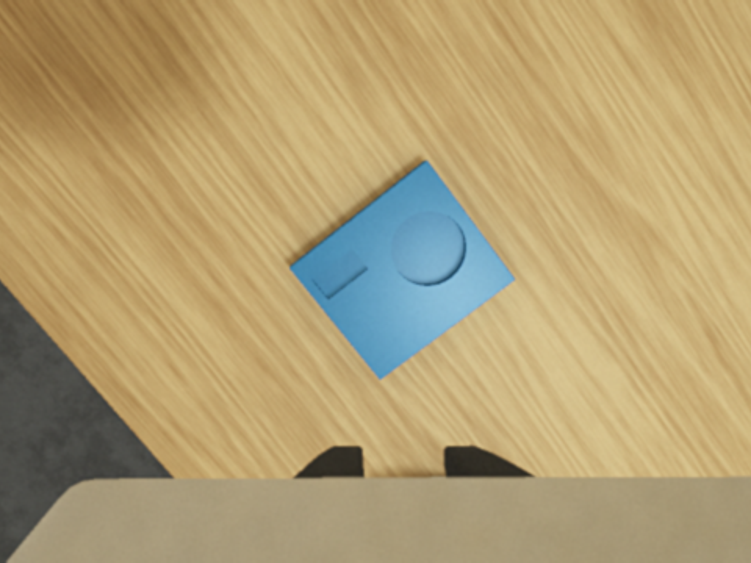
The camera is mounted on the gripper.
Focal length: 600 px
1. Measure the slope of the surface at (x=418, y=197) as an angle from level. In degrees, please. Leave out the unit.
0
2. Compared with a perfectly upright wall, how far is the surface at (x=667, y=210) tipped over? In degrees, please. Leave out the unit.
90
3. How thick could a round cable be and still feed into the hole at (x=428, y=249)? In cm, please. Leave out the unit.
4.6
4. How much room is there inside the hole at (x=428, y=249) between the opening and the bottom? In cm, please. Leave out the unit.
0.6
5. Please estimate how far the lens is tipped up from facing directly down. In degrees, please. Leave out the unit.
12
